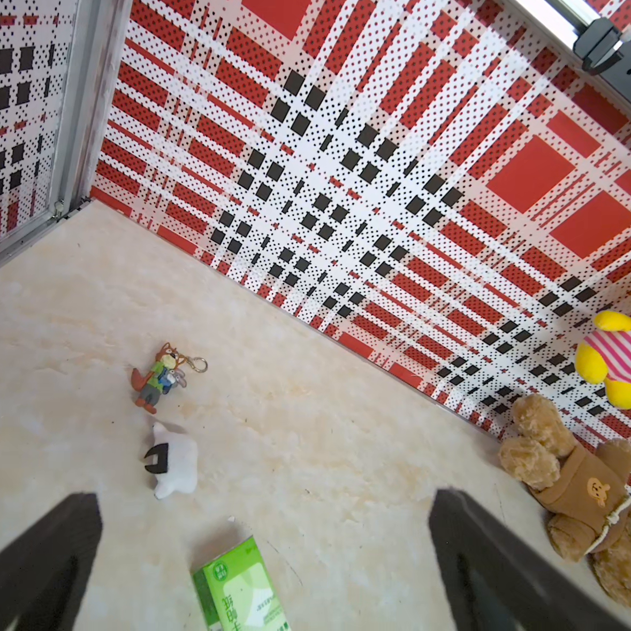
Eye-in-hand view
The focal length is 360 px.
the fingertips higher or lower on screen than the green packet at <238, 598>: Higher.
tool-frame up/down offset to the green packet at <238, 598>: 9.0 inches down.
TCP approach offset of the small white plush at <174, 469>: 6.5 inches.
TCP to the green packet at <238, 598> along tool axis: 3.6 inches.
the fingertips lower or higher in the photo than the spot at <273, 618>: Higher.
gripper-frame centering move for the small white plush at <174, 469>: 3.1 inches left, 7.1 inches down.
